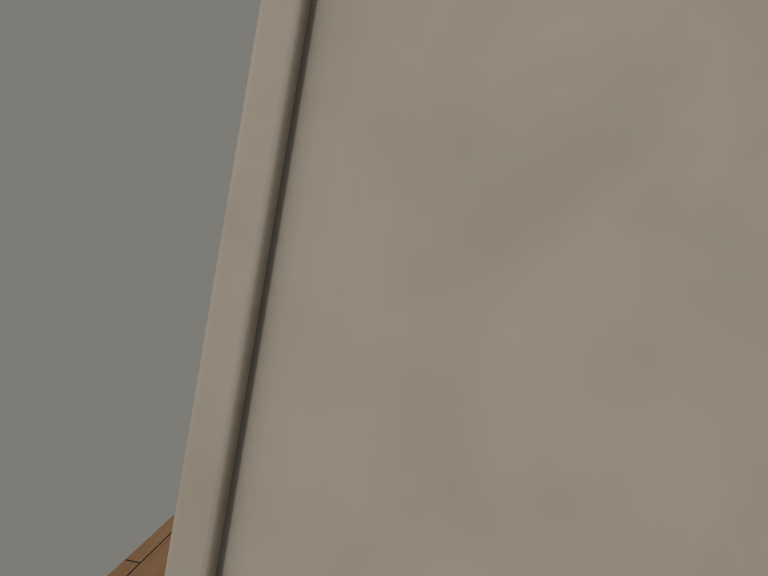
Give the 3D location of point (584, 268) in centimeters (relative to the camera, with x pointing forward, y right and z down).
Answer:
(51.8, 26.5, -2.6)

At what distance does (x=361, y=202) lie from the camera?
54.0 centimetres

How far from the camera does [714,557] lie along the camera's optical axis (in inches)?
19.60

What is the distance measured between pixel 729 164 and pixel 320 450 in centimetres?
65.8

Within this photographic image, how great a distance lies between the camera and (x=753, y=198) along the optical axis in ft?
1.659

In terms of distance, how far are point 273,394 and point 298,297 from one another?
13.8 cm

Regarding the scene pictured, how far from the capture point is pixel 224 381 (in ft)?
1.692

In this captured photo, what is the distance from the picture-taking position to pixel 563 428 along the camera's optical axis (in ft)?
1.687

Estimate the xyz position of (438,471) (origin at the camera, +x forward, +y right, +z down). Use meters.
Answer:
(0.524, 0.073, 0.245)

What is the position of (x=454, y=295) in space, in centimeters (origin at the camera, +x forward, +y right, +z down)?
(52.8, 9.5, 1.0)

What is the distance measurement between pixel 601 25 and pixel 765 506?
2.154 feet

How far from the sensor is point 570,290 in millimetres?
518

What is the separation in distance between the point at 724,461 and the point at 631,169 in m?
0.393

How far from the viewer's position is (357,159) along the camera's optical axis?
0.542 m

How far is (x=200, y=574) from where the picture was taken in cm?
51.2

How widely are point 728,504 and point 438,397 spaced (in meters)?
0.388

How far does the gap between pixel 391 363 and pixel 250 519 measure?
0.290 m

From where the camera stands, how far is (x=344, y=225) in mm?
541
